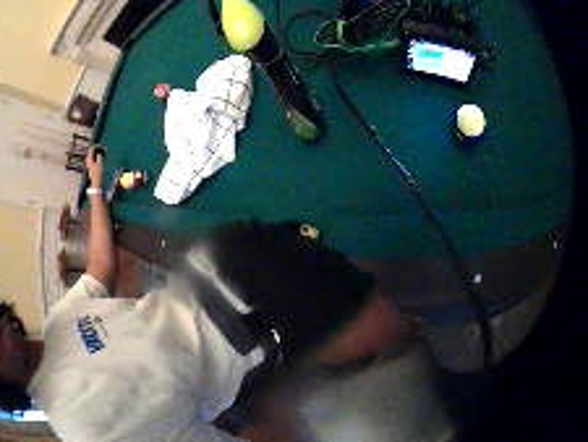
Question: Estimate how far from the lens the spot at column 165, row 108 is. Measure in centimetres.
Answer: 48.4

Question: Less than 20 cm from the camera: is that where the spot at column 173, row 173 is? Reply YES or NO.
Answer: NO

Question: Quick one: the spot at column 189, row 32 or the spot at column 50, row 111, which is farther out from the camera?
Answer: spot at column 50, row 111

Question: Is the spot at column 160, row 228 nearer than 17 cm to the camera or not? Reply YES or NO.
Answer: NO

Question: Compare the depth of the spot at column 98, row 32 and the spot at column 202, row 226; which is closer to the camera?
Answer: spot at column 202, row 226

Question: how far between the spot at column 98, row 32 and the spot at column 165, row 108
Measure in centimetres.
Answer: 293.9

